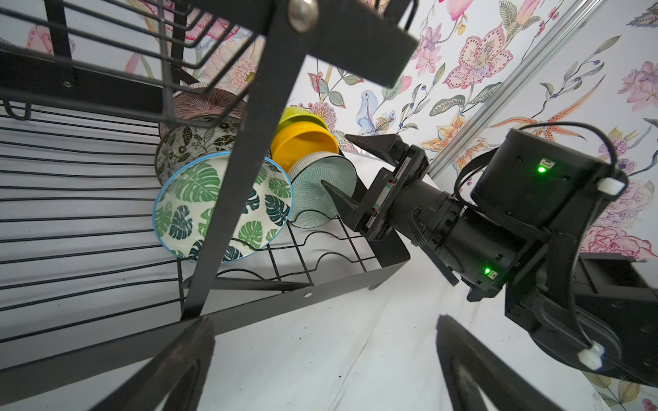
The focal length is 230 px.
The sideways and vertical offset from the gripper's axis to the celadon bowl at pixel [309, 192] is 0.020 m to the left and 0.056 m down.
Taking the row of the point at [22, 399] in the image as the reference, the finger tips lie above it.
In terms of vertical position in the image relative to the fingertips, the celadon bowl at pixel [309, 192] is further up.
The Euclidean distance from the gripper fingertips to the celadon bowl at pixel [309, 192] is 0.257 m.
